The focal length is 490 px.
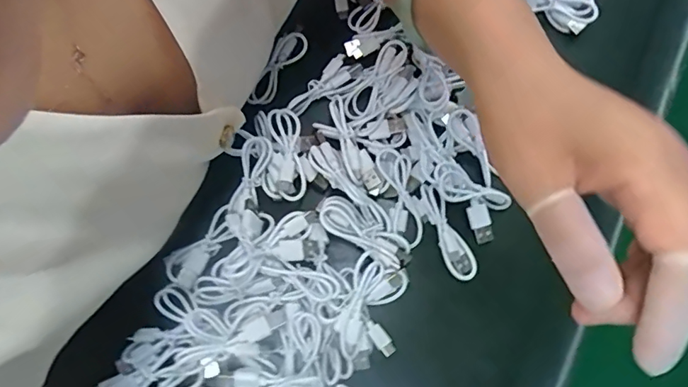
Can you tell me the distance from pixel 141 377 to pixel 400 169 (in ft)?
0.768

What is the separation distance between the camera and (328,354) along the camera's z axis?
33.8 cm

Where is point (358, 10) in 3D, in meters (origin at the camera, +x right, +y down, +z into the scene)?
(0.012, -0.156, 0.415)

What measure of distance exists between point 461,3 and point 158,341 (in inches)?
11.66

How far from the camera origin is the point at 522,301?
0.349 meters

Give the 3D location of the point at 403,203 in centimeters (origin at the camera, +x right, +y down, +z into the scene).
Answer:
(4.4, 0.8, 36.5)

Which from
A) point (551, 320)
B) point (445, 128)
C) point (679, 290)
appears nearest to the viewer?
point (679, 290)

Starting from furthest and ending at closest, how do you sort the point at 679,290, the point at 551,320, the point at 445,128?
the point at 445,128
the point at 551,320
the point at 679,290

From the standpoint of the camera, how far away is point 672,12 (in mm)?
405

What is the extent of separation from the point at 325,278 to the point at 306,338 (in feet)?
0.144

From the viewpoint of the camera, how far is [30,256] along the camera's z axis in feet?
0.691

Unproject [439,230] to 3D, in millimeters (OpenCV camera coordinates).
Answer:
(71, 28, 361)

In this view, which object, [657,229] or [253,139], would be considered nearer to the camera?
[657,229]

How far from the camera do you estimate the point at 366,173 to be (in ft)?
1.193

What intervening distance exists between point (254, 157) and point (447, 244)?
159 mm

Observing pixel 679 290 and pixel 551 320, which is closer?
pixel 679 290

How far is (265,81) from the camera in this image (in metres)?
0.400

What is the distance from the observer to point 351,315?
325mm

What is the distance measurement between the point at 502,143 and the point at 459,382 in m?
0.202

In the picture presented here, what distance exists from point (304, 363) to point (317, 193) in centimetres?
12.8

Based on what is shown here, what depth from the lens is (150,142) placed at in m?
0.255

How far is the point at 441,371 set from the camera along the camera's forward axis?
1.111 ft

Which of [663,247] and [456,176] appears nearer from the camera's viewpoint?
[663,247]
